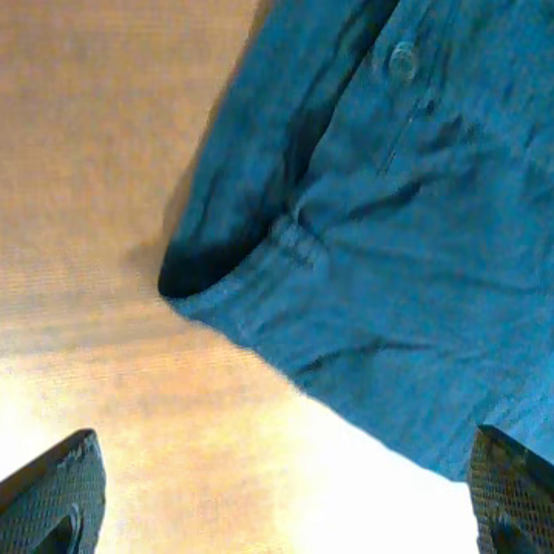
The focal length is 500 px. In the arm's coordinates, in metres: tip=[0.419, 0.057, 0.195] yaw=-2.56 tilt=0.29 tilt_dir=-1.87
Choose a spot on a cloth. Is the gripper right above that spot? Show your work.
Cloth: pixel (489, 175)
Where the gripper would land: (209, 243)
Error right in the picture ≈ 0.172 m
Error up in the picture ≈ 0.038 m
Picture right, in the arm's axes = (cos(yaw), sin(yaw)) = (cos(-2.56), sin(-2.56)) = (-0.836, -0.549)
Picture up, in the arm's axes = (-sin(yaw), cos(yaw)) = (0.549, -0.836)
Move = error right × picture right + error up × picture up = 0.172 × (-0.836, -0.549) + 0.038 × (0.549, -0.836) = (-0.123, -0.126) m
Goal = tip + move = (0.419, 0.057) + (-0.123, -0.126) = (0.296, -0.069) m
Length of the move = √((-0.123)² + (-0.126)²) = 0.176 m
Lined up (within 0.02 m)? 0.176 ≥ 0.02, so no
